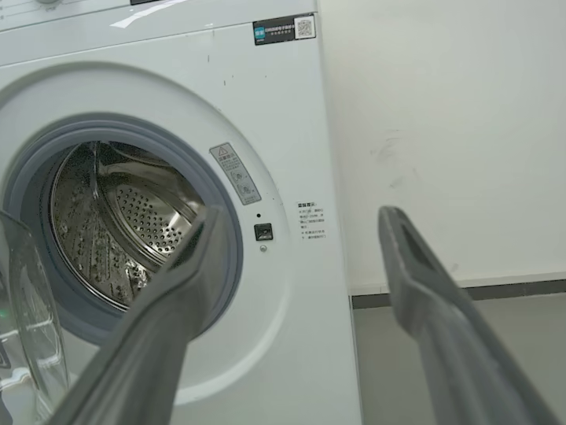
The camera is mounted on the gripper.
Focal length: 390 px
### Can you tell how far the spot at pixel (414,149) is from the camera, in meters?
Somewhere near 1.004 meters.

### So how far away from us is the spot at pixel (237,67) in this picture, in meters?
Around 0.423 meters.

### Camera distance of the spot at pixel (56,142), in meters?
The depth is 0.502 meters.

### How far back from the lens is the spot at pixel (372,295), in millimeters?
It's 1123 millimeters away.

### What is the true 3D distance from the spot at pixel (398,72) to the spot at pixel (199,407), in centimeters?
Estimated: 84.3 centimeters.

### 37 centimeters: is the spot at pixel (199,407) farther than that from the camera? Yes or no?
yes

